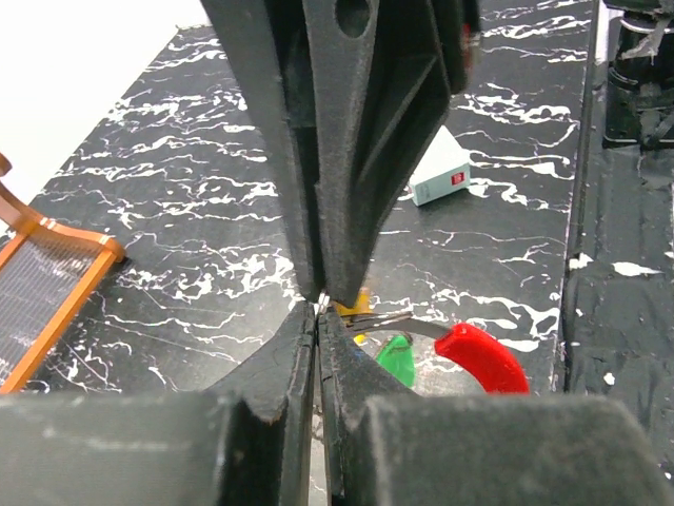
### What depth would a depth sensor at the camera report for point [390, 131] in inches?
around 5.2 inches

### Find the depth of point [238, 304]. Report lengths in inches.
around 16.7 inches

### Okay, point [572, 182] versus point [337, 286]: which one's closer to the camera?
point [337, 286]

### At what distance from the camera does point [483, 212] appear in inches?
around 16.1 inches

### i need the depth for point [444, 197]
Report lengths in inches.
around 17.0 inches

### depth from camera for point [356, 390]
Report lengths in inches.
around 3.0 inches

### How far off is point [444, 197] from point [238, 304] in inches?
around 8.6 inches

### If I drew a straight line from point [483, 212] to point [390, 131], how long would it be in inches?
around 11.8 inches

